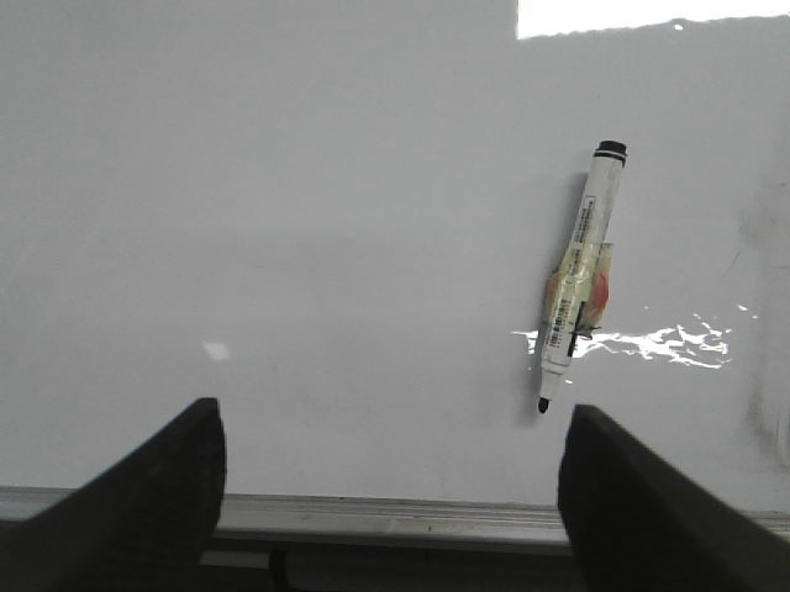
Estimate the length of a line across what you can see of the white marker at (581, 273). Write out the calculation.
Actual size ≈ 13.2 cm
Edge pixels: (555, 394), (611, 141)
Apparent size = √((611 - 555)² + (394 - 141)²) = 259 px
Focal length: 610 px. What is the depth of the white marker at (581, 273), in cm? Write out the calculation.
Distance = focal length × actual size / apparent size = 610 × 13.2 / 259 = 31.1 cm
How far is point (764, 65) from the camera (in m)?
0.315
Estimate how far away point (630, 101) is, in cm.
32.4
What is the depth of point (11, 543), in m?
0.068
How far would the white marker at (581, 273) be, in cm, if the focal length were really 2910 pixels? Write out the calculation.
Distance = focal length × actual size / apparent size = 2910 × 13.2 / 259 = 148.3 cm
